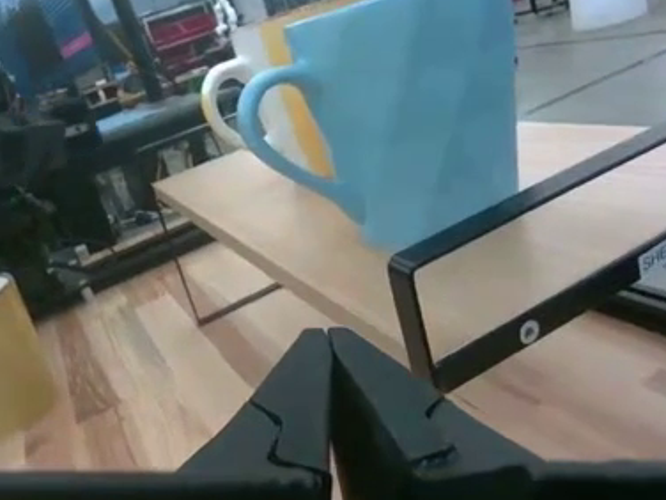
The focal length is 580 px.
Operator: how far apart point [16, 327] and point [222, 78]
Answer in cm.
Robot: Approx. 28.0cm
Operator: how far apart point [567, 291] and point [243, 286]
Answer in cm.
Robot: Approx. 45.9cm
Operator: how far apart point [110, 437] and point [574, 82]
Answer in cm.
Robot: Approx. 448.5cm
